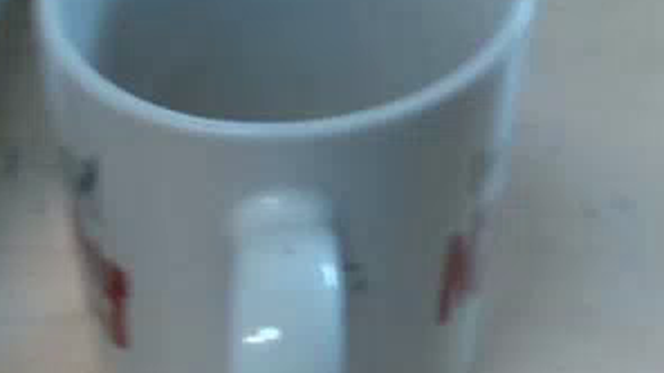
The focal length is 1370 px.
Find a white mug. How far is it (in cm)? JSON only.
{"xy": [283, 30], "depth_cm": 27.0}
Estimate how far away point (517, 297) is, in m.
0.31
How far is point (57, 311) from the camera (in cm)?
31.0
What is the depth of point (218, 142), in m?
0.21
